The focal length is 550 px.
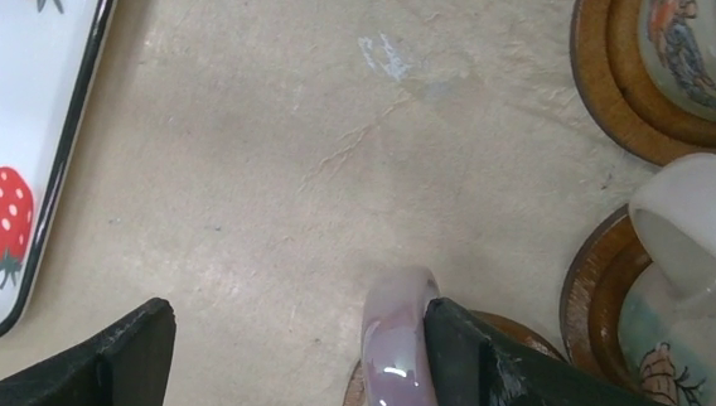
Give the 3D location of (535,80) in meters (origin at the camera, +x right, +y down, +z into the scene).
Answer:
(0.070, -0.048, 0.230)

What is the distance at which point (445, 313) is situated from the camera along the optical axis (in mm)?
132

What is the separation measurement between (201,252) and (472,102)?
141 millimetres

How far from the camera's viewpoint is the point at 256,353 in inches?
10.37

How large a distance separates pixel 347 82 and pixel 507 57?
65mm

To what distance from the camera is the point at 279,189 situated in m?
0.250

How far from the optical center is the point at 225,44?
24.4cm

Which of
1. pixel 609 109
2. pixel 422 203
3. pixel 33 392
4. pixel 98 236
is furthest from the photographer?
pixel 98 236

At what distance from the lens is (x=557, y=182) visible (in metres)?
0.234

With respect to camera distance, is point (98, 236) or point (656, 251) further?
point (98, 236)

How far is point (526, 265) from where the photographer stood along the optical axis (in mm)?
241

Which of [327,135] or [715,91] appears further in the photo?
[327,135]

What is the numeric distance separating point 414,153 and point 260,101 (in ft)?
0.235

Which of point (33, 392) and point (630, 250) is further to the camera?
point (630, 250)

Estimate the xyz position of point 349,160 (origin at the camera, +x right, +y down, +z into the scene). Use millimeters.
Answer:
(-4, -18, 244)

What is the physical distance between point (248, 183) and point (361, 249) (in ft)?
0.196

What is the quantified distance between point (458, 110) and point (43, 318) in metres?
0.238

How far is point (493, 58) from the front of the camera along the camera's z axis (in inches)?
9.09

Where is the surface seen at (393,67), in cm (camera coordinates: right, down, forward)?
(1.4, -5.6, 23.6)

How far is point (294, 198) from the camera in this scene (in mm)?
250

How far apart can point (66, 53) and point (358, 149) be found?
0.474 feet

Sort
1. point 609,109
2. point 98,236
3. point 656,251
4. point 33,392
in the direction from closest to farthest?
point 33,392
point 656,251
point 609,109
point 98,236

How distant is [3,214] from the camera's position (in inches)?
10.53
